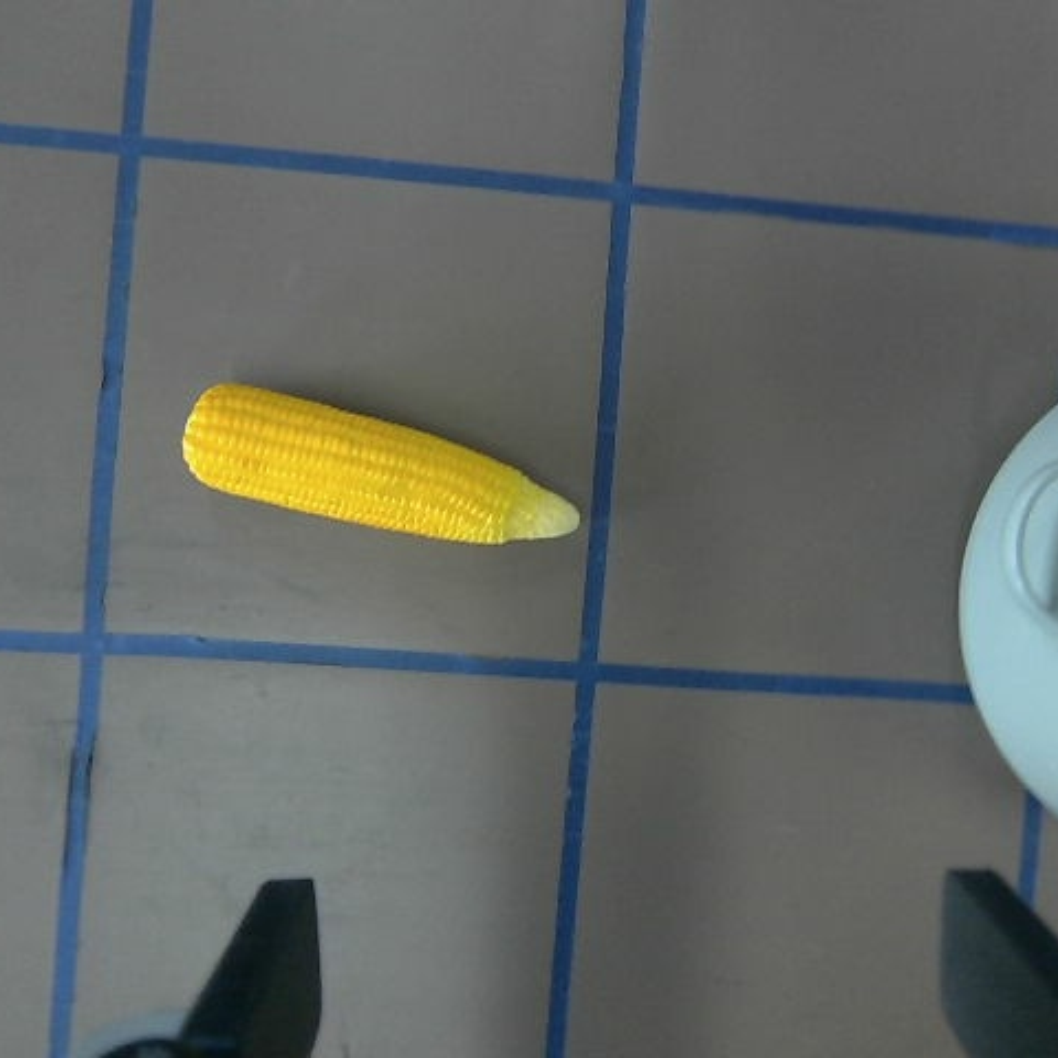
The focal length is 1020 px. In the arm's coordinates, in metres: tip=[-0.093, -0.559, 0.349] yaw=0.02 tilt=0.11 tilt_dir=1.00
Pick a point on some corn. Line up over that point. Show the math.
Corn: pixel (263, 446)
Where the gripper would land: (525, 636)
Error right in the picture ≈ -0.118 m
Error up in the picture ≈ 0.093 m
Picture right, in the arm's axes = (cos(yaw), sin(yaw)) = (cos(0.02), sin(0.02)) = (1.000, 0.020)
Picture up, in the arm's axes = (-sin(yaw), cos(yaw)) = (-0.020, 1.000)
Move = error right * picture right + error up * picture up = -0.118 * (1.000, 0.020) + 0.093 * (-0.020, 1.000) = (-0.120, 0.091) m
Goal = tip + move = (-0.093, -0.559) + (-0.120, 0.091) = (-0.213, -0.468) m
Length of the move = sqrt((-0.120)^2 + 0.091^2) = 0.151 m
Lined up before moving (within 0.02 m)? 0.151 >= 0.02, so no
